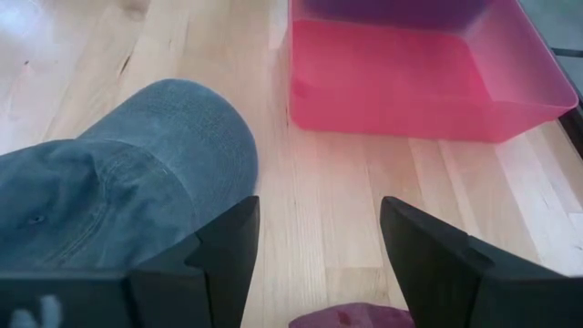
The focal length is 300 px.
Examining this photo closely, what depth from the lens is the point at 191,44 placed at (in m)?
0.325

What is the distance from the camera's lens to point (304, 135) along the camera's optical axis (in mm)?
283

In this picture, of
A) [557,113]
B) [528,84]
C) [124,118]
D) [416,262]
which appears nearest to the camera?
[416,262]

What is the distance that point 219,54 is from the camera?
32.2 centimetres

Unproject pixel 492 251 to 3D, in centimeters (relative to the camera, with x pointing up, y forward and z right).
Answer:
(-2.0, 6.7, 4.6)

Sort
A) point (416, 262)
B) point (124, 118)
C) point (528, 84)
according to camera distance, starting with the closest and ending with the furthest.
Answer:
point (416, 262)
point (124, 118)
point (528, 84)

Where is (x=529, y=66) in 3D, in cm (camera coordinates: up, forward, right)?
(9.9, 29.6, 24.0)

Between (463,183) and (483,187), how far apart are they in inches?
0.77

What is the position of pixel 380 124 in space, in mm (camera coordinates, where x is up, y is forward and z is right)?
(37, 272, 82)

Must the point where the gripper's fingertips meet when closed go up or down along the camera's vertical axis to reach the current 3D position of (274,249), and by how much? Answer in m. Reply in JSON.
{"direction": "down", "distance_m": 0.046}

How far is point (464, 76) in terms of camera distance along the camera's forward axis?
1.156 feet

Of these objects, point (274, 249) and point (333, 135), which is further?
point (333, 135)

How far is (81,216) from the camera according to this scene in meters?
0.195

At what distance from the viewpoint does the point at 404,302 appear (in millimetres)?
220

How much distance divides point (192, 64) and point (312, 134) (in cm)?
14.8

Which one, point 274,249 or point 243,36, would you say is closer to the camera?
point 274,249

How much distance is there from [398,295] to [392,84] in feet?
0.724

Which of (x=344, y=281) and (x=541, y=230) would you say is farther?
(x=541, y=230)

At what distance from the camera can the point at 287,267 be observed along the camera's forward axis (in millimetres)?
223

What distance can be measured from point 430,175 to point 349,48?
178 mm

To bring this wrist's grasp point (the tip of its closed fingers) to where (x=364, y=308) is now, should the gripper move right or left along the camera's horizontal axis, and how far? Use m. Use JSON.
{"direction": "right", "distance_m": 0.041}

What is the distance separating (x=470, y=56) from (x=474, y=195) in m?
0.203

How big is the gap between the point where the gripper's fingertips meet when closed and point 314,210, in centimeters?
14.0

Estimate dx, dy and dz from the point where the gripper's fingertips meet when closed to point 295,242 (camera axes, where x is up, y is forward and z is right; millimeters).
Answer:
(-42, 123, -7)

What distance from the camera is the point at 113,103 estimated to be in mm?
275

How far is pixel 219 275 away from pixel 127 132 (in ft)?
0.583

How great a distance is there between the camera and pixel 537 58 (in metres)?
0.288
